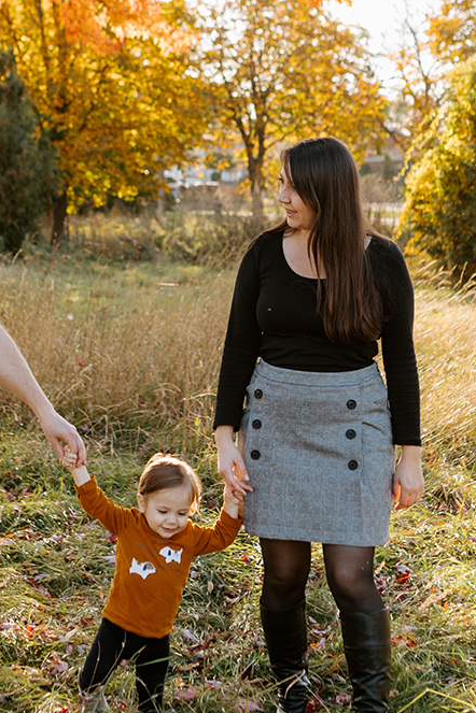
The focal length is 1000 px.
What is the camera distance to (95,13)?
8495 mm

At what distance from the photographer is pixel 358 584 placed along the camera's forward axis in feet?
9.85

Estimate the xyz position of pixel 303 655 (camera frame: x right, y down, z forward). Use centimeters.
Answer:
(20, 92, 328)

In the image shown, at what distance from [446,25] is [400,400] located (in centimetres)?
2116

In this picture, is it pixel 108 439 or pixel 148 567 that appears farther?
pixel 108 439

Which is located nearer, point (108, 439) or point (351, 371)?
point (351, 371)

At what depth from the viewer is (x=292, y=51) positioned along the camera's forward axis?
51.9ft

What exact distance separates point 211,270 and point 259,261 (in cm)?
854

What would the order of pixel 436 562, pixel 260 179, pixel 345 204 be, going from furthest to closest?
pixel 260 179, pixel 436 562, pixel 345 204

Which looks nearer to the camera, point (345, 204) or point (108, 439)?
point (345, 204)

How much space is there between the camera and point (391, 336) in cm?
298

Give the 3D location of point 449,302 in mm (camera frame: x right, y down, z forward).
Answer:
(1934, -512, 9365)

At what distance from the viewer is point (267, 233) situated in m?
3.08

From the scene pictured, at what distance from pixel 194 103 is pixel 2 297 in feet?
30.5

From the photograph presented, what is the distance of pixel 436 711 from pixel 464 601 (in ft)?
2.40

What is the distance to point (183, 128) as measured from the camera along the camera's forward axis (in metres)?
16.0

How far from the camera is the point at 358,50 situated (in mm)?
16352

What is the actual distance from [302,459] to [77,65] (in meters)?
13.4

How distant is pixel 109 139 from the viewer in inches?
607

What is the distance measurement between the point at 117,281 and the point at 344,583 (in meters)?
7.99

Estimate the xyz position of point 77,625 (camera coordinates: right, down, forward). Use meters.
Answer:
(-0.60, 0.98, 3.80)

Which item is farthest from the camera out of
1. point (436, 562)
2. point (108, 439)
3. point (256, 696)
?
point (108, 439)

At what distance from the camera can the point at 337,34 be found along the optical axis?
15.9m
